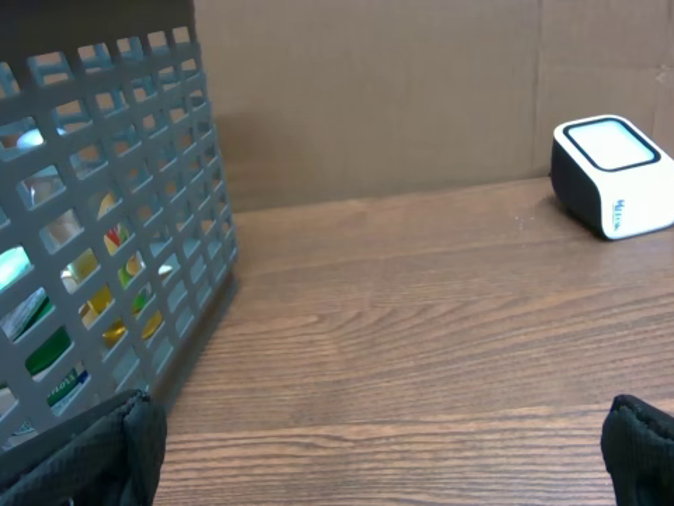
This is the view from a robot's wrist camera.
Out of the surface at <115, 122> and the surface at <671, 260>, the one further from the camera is the surface at <671, 260>.
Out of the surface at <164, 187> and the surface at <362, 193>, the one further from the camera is the surface at <362, 193>.
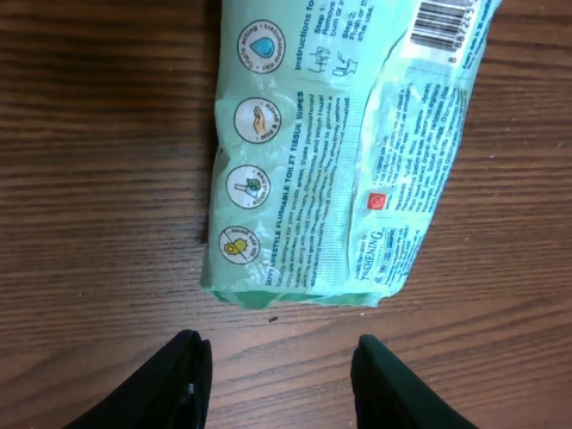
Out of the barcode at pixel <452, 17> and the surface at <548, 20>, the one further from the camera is the surface at <548, 20>.
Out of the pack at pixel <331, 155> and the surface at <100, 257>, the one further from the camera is the surface at <100, 257>.
